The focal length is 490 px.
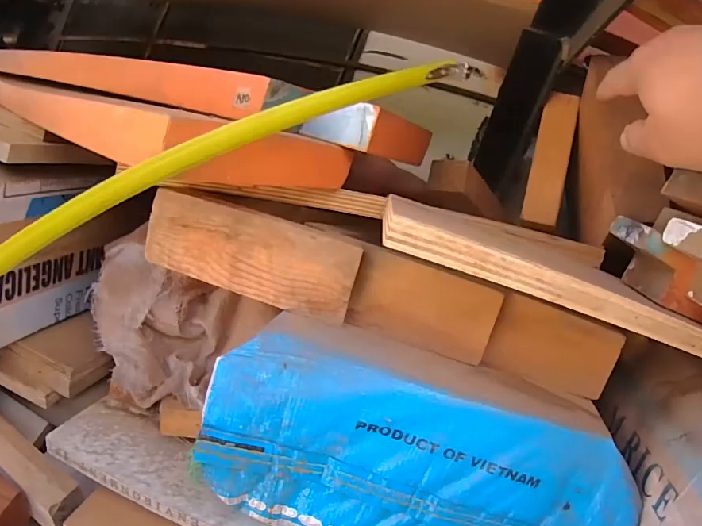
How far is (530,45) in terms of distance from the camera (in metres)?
0.494

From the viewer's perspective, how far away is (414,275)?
363mm

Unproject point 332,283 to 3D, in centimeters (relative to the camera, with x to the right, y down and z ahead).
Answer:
(-1.4, 1.4, 36.0)

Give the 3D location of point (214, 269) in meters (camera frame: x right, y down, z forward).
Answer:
(-0.111, 0.003, 0.384)

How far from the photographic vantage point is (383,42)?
75.2 cm

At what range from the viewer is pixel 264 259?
14.70 inches

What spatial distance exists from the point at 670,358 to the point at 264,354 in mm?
354

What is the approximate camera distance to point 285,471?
1.057ft

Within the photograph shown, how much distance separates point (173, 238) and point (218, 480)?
192mm

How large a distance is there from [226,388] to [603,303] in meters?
0.243

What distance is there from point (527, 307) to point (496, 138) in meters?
0.316

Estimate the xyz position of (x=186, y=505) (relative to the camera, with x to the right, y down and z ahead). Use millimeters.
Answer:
(-163, 209, 393)

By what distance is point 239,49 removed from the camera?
81.7 cm

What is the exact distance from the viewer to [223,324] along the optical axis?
0.513 m

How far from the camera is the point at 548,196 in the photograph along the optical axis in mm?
494

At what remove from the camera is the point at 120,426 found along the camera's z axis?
18.68 inches
